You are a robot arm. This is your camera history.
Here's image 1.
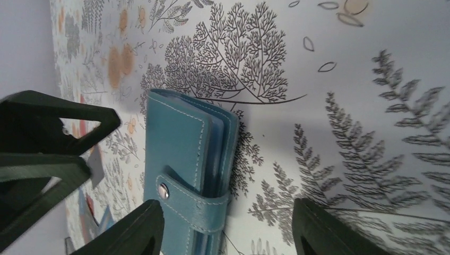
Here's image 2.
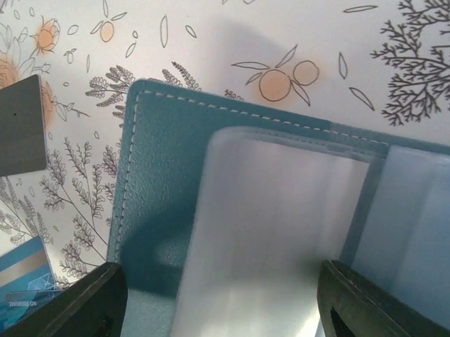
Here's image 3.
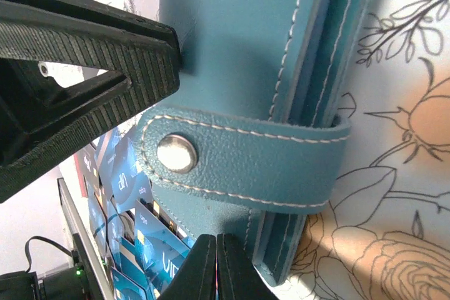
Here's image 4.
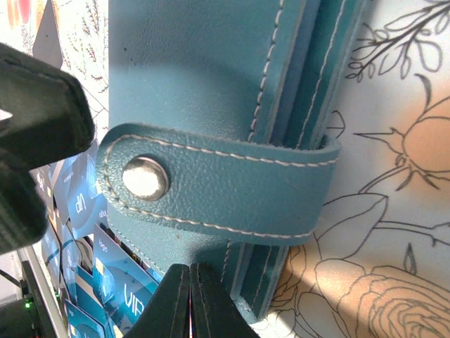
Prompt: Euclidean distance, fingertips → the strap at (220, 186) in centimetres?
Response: 4.8 centimetres from the fingertips.

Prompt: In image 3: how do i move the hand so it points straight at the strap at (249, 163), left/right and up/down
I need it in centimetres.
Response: Slide 0.6 centimetres right and 4.4 centimetres up.

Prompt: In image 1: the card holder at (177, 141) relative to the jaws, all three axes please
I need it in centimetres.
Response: 3.0 centimetres left, 1.2 centimetres up and 3.8 centimetres forward to reach the card holder at (177, 141).

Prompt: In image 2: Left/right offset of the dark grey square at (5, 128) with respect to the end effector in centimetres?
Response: Just about 13.6 centimetres left.

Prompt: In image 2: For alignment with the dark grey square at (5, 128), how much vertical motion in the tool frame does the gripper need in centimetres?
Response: Move 1.4 centimetres up.

